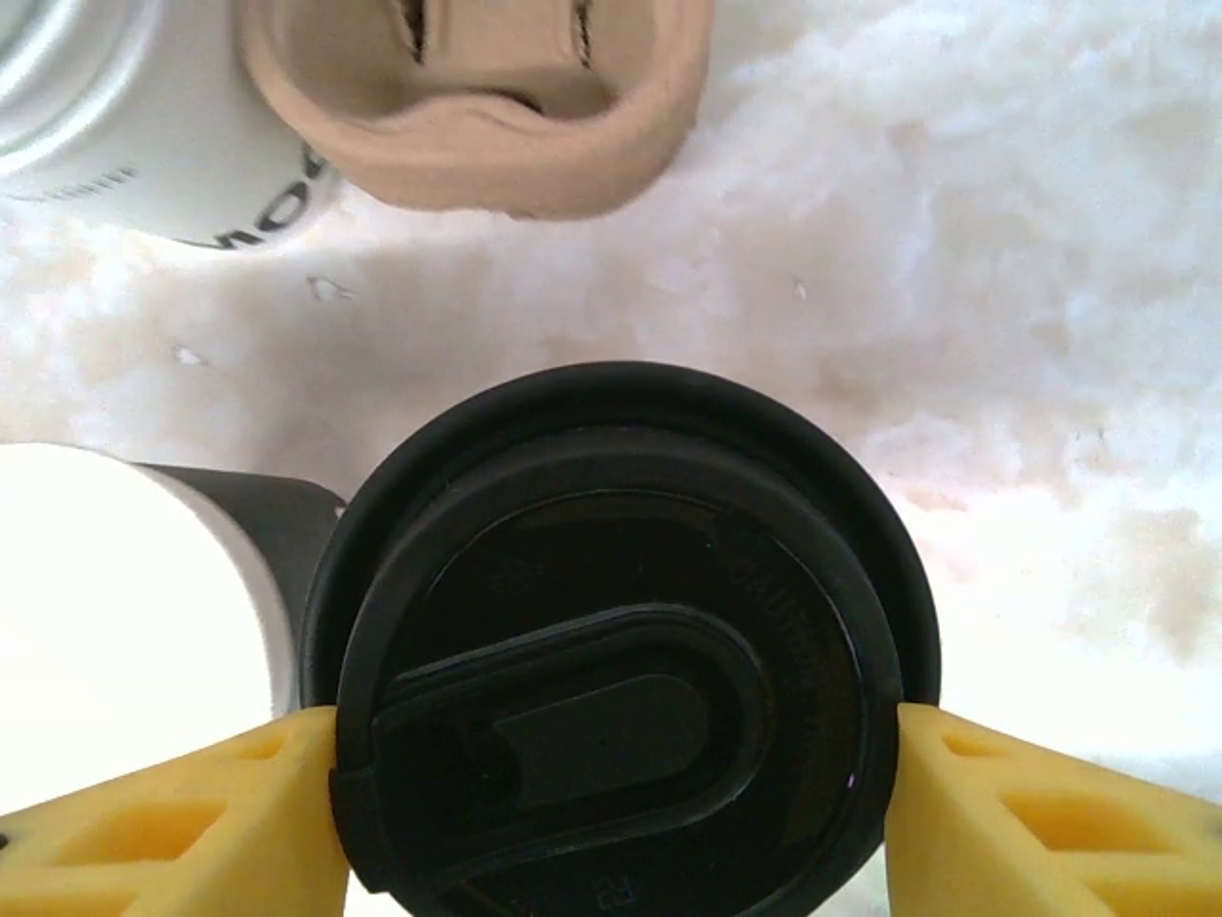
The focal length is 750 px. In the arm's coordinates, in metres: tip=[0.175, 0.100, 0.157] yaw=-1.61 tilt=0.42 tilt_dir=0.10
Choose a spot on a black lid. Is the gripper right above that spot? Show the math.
Black lid: pixel (621, 669)
Going straight down, the gripper lands at: (616, 750)
Offset right in the picture ≈ 0.001 m
Offset up in the picture ≈ 0.012 m
Picture right, in the arm's axes = (cos(yaw), sin(yaw)) = (cos(-1.61), sin(-1.61)) = (-0.039, -0.999)
Picture up, in the arm's axes = (-sin(yaw), cos(yaw)) = (0.999, -0.039)
Move = offset right * picture right + offset up * picture up = 0.001 * (-0.039, -0.999) + 0.012 * (0.999, -0.039) = (0.012, -0.001) m
New position = tip + move = (0.175, 0.100) + (0.012, -0.001) = (0.187, 0.099) m
Length of the move = sqrt(0.012^2 + (-0.001)^2) = 0.012 m
Lined up (within 0.02 m)? 0.012 < 0.02, so yes
